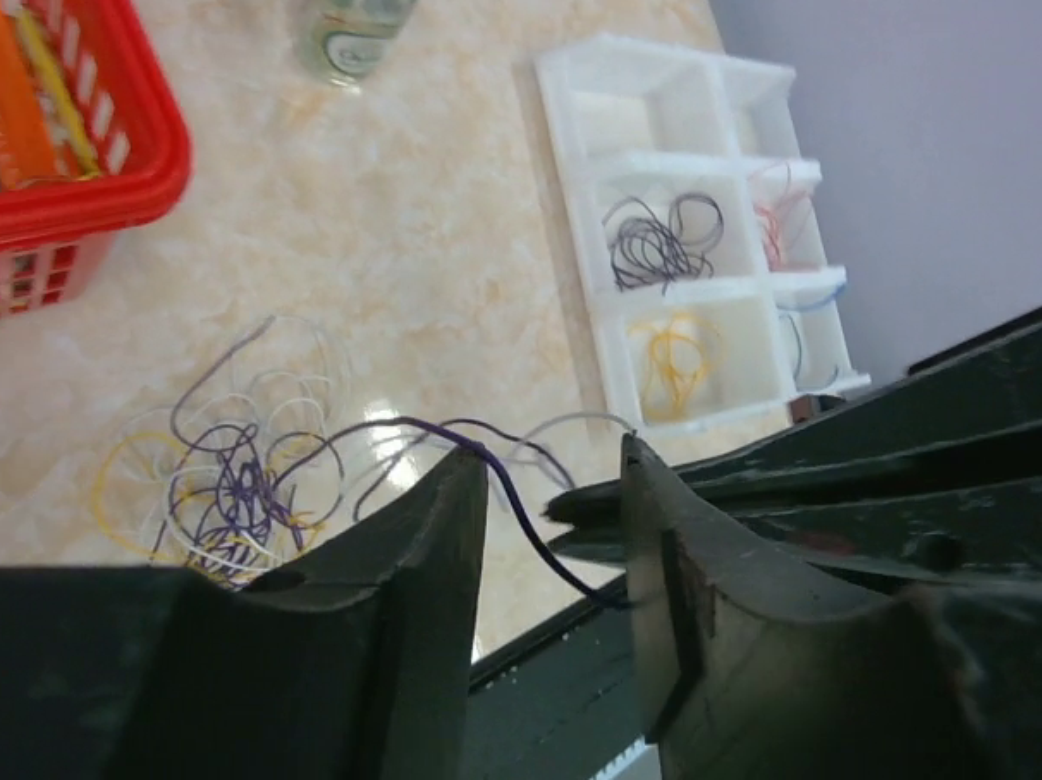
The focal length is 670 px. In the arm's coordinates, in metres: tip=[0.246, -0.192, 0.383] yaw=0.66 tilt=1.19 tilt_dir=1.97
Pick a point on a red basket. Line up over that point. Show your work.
Red basket: at (50, 237)
Where the gripper would land: (257, 507)
Gap right in the picture: about -0.112 m
Gap up in the picture: about 0.079 m
Picture right, in the arm's axes = (cos(yaw), sin(yaw)) = (cos(0.66), sin(0.66)) = (0.790, 0.613)
Picture up, in the arm's axes = (-sin(yaw), cos(yaw)) = (-0.613, 0.790)
Move = gap right * picture right + gap up * picture up = -0.112 * (0.790, 0.613) + 0.079 * (-0.613, 0.790) = (-0.137, -0.006) m
Target = tip + move = (0.246, -0.192) + (-0.137, -0.006) = (0.109, -0.198) m
Length of the move = sqrt((-0.137)^2 + (-0.006)^2) = 0.137 m
Lined up before the move (within 0.02 m)? 0.137 >= 0.02, so no
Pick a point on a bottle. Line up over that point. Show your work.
Bottle: at (360, 2)
Where the gripper would land: (257, 507)
Gap right in the picture: about 0.012 m
Gap up in the picture: about 0.330 m
Picture right, in the arm's axes = (cos(yaw), sin(yaw)) = (cos(0.66), sin(0.66)) = (0.790, 0.613)
Picture up, in the arm's axes = (-sin(yaw), cos(yaw)) = (-0.613, 0.790)
Move = gap right * picture right + gap up * picture up = 0.012 * (0.790, 0.613) + 0.330 * (-0.613, 0.790) = (-0.193, 0.268) m
Target = tip + move = (0.246, -0.192) + (-0.193, 0.268) = (0.053, 0.076) m
Length of the move = sqrt((-0.193)^2 + 0.268^2) = 0.330 m
Lined up before the move (within 0.02 m)? 0.330 >= 0.02, so no
